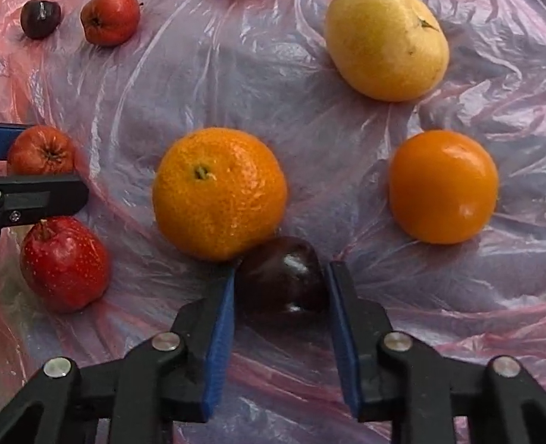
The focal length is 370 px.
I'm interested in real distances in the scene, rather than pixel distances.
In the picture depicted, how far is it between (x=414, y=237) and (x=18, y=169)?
0.160 m

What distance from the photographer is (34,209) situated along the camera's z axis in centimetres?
11.3

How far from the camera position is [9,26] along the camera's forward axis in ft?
0.573

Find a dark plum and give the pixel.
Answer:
[282, 281]

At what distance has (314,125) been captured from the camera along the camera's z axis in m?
0.134

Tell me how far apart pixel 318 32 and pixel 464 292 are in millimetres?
125

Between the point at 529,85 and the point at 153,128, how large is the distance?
0.165 m

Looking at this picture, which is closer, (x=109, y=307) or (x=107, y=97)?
(x=109, y=307)

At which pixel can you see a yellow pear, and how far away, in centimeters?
[386,37], 11.2 centimeters

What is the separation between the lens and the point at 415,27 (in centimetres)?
11.0

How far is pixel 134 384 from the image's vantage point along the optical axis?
66 mm

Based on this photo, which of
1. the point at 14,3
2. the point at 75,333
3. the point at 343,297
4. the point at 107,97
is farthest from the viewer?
the point at 14,3

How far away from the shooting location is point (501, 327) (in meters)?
0.101

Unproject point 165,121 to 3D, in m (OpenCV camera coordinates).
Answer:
(-0.045, -0.041, 0.143)

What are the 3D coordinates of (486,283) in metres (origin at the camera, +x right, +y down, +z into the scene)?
(0.071, 0.023, 0.107)

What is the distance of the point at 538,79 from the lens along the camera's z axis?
12.3cm

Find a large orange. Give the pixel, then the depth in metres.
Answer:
(220,192), 0.107 metres

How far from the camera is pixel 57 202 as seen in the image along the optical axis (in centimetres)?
12.7

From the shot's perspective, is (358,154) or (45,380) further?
(358,154)
